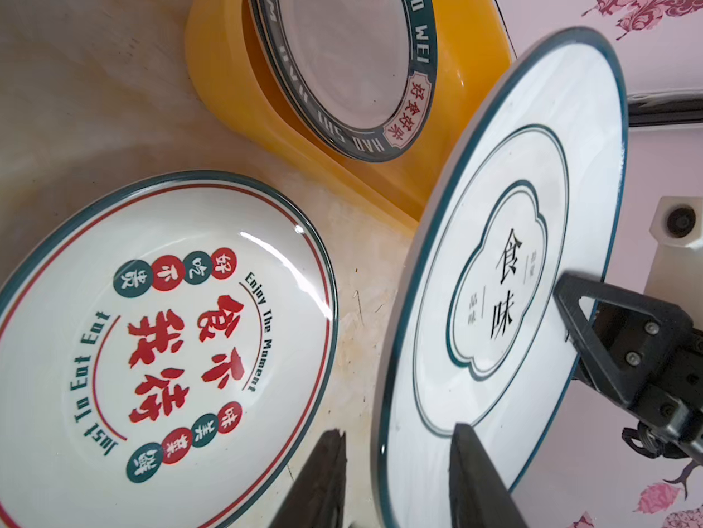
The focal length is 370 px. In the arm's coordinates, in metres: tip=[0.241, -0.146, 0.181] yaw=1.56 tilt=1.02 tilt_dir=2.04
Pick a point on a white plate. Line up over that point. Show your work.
White plate: at (149, 361)
Spot straight below the gripper: (116, 334)
Offset right in the image ≈ 0.014 m
Offset up in the image ≈ -0.018 m
Image right, in the arm's axes = (cos(yaw), sin(yaw)) = (cos(1.56), sin(1.56)) = (0.011, 1.000)
Image up, in the arm's axes = (-sin(yaw), cos(yaw)) = (-1.000, 0.011)
Move = offset right * image right + offset up * image up = 0.014 * (0.011, 1.000) + (-0.018) * (-1.000, 0.011) = (0.018, 0.014) m
New position = tip + move = (0.241, -0.146) + (0.018, 0.014) = (0.259, -0.132) m
Distance to move = sqrt(0.018^2 + 0.014^2) = 0.023 m
Lined up before the move (within 0.02 m)? 0.023 >= 0.02, so no
